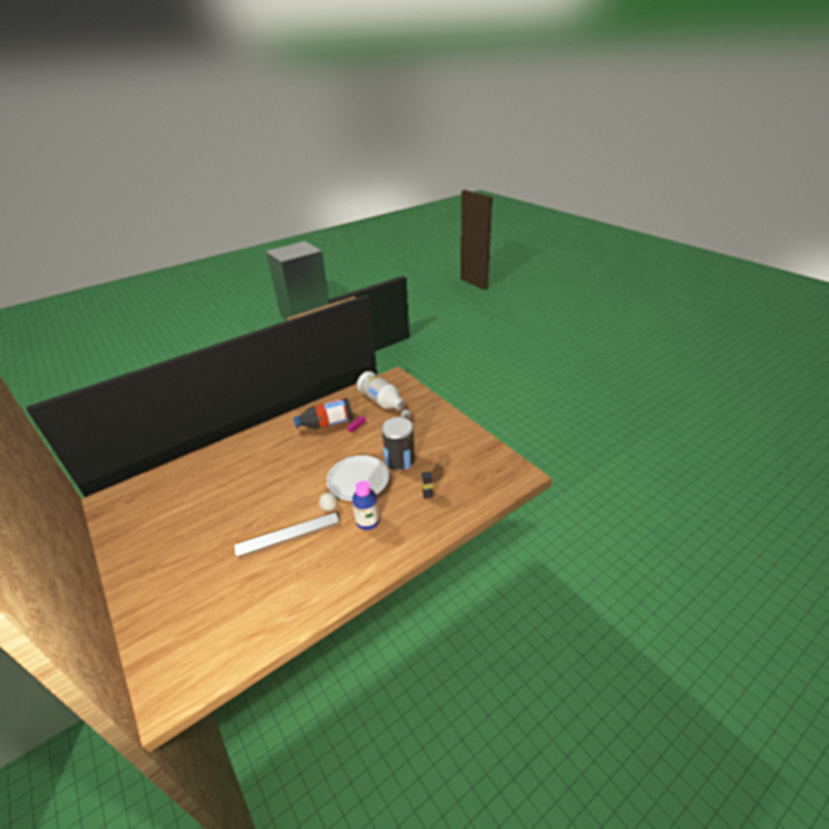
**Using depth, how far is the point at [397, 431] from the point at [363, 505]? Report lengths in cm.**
20.5

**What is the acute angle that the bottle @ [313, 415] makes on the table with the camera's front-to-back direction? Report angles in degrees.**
71

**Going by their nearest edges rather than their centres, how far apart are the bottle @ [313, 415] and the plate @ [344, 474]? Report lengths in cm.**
14.0

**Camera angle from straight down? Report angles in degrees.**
52

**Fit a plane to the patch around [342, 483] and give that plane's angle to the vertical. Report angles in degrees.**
89

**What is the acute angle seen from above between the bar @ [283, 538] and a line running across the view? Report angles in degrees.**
22

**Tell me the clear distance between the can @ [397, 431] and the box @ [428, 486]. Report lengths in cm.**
8.1

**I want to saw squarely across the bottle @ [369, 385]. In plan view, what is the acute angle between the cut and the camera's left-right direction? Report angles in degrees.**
40

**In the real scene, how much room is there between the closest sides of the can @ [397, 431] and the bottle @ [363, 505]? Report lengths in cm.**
13.3

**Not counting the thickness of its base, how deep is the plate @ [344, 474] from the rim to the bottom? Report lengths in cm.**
0.9

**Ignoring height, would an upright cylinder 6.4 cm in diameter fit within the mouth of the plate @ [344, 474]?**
yes

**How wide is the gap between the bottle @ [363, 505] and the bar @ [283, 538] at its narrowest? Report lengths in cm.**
3.6

